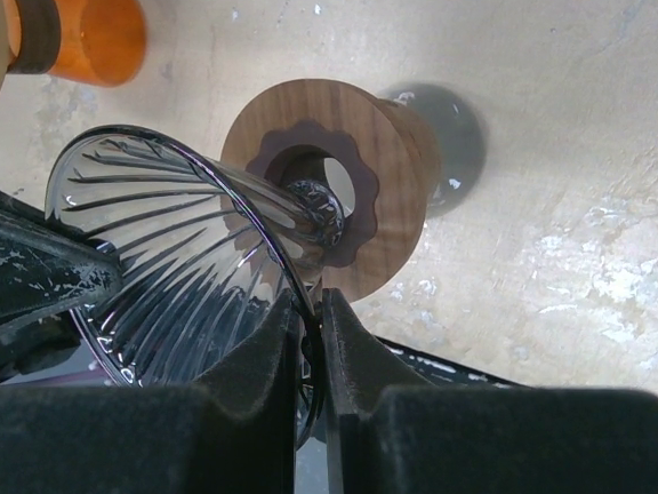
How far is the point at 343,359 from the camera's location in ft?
0.297

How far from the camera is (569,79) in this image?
283mm

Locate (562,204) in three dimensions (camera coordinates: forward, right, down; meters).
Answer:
(0.302, 0.141, -0.026)

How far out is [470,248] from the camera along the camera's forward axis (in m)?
0.336

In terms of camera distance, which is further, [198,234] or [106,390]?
[198,234]

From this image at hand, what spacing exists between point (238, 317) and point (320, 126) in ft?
0.278

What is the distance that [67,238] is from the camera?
0.161 m

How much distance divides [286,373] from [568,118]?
0.881 feet

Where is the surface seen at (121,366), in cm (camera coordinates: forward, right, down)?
(17.8, -7.5, 4.3)

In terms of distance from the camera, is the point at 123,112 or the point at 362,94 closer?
the point at 362,94

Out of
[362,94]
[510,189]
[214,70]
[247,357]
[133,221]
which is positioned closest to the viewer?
[247,357]

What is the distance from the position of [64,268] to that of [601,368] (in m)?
0.311

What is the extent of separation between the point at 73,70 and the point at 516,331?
1.274 feet

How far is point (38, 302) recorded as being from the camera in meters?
0.161

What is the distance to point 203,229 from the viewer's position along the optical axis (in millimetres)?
176

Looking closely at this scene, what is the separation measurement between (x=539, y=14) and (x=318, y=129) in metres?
0.167

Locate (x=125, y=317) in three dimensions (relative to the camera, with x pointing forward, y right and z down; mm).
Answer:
(179, -75, 26)

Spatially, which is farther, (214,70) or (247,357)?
(214,70)

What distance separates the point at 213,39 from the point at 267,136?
8.42 inches

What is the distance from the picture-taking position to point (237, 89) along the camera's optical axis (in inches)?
15.29

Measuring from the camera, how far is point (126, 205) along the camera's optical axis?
0.165m

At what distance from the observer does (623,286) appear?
29.9 cm

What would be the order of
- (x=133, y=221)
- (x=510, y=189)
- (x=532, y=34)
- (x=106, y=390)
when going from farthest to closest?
1. (x=510, y=189)
2. (x=532, y=34)
3. (x=133, y=221)
4. (x=106, y=390)
